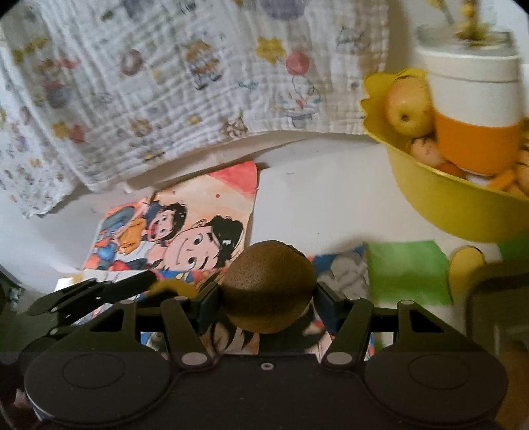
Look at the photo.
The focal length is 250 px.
Q1. Width across the brown kiwi, please. No need to be exact.
A1. 5 cm

Q2. Determine whether the brown kiwi or the yellowish apple at <408, 100> is closer to the camera.
A2. the brown kiwi

Q3. Find the distance between the green paper at <408, 271> and the camera. No need to be exact.
A3. 18 cm

Q4. Can you tell how far the yellow bowl is from the camera? No need to be exact.
A4. 12 cm

